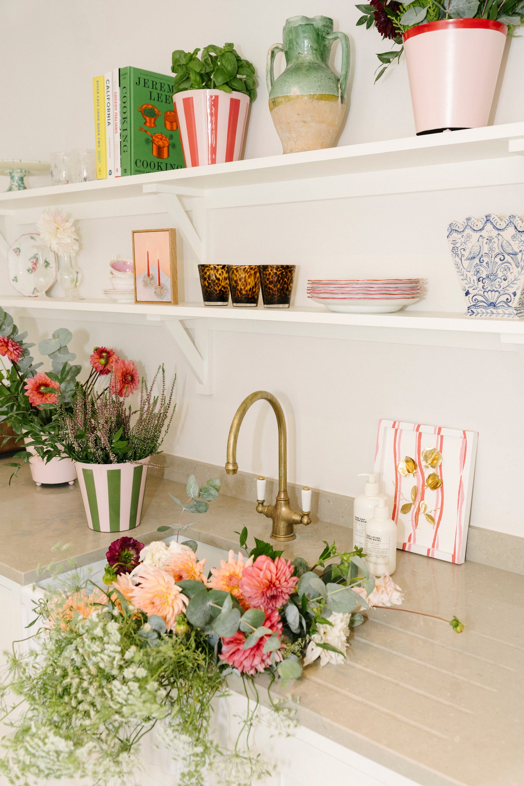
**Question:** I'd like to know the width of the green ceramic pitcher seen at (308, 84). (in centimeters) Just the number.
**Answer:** 16.4

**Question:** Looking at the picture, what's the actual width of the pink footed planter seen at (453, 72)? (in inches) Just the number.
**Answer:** 8.7

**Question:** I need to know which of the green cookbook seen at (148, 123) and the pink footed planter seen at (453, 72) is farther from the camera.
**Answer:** green cookbook

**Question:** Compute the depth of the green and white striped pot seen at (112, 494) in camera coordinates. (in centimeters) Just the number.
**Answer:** 231.7

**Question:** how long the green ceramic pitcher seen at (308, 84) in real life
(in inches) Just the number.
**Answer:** 10.7

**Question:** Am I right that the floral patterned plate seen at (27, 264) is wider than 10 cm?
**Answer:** Yep

